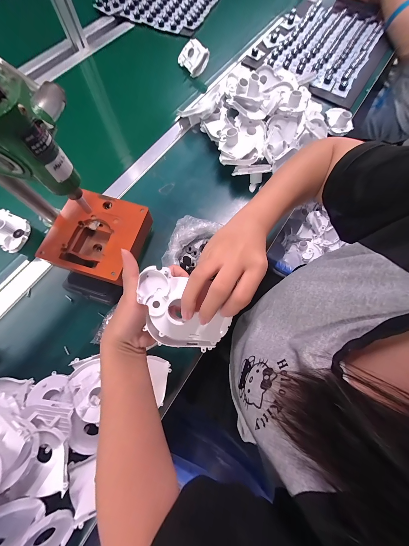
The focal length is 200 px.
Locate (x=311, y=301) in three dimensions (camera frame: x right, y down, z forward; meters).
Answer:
(0.141, 0.038, 0.260)

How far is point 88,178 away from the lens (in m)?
0.921

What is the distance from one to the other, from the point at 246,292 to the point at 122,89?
930mm

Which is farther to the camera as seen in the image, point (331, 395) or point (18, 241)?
point (18, 241)

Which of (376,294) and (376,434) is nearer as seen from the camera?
(376,434)

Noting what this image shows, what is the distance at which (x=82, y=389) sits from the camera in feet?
0.967

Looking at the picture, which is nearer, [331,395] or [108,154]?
[331,395]

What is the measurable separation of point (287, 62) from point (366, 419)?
0.871m

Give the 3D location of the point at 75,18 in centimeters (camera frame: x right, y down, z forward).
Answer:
(-36.0, -71.1, 55.2)

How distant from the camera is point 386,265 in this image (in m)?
0.206

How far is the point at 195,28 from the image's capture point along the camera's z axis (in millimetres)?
646

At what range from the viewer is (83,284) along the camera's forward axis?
0.369m

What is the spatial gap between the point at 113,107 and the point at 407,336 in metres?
1.042

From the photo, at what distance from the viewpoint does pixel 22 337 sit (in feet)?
1.254

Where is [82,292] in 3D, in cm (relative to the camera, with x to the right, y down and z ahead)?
(-22.9, 3.6, 37.2)

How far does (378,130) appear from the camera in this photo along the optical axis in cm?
82.0

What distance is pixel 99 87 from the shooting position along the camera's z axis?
2.292 ft

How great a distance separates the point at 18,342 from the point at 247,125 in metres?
0.680

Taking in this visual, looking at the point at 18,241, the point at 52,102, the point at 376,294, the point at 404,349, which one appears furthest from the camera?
the point at 18,241

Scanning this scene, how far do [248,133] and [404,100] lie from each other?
750mm

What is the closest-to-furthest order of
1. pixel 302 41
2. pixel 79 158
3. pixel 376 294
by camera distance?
pixel 376 294
pixel 302 41
pixel 79 158

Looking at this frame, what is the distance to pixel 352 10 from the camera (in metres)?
0.630

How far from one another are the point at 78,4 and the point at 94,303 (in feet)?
4.444
